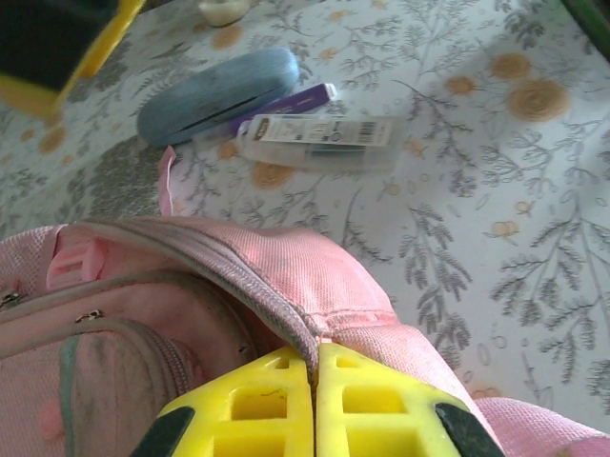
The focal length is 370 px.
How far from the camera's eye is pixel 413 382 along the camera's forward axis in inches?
2.81

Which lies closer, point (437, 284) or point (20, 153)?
point (437, 284)

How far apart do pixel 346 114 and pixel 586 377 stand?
23.8 centimetres

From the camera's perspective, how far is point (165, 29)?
478mm

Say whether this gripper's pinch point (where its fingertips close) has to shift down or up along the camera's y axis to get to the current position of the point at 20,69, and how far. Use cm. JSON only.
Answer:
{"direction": "up", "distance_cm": 9.1}

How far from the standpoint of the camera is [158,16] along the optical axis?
0.501 metres

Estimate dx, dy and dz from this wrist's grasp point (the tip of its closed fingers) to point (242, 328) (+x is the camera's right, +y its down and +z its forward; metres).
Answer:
(-0.026, 0.003, 0.046)

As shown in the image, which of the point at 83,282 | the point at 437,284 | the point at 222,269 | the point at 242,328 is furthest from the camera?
the point at 437,284

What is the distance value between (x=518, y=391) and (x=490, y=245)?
0.082 meters

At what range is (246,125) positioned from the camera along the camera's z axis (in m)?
0.323

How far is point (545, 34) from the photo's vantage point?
287 millimetres

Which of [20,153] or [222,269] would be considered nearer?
[222,269]

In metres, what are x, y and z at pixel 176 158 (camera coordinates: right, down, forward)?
(-0.124, -0.067, 0.350)

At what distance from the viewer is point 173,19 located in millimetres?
484

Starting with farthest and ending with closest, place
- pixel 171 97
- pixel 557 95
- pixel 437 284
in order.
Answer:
1. pixel 171 97
2. pixel 557 95
3. pixel 437 284

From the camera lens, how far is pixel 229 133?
1.103 feet

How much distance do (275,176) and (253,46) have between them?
186 mm

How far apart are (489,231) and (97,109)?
1.453ft

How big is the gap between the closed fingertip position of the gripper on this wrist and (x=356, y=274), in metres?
0.032

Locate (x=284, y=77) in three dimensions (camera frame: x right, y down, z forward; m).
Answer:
(-0.021, -0.132, 0.323)

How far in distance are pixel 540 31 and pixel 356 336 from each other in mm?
317

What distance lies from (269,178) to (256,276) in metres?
0.212

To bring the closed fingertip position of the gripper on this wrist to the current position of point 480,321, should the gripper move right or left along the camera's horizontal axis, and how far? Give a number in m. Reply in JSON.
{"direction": "right", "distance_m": 0.095}

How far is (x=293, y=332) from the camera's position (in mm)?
88

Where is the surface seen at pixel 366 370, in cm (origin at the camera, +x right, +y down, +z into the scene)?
(1.2, 2.9, 7.6)

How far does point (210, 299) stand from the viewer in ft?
0.479

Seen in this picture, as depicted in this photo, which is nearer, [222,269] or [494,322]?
[222,269]
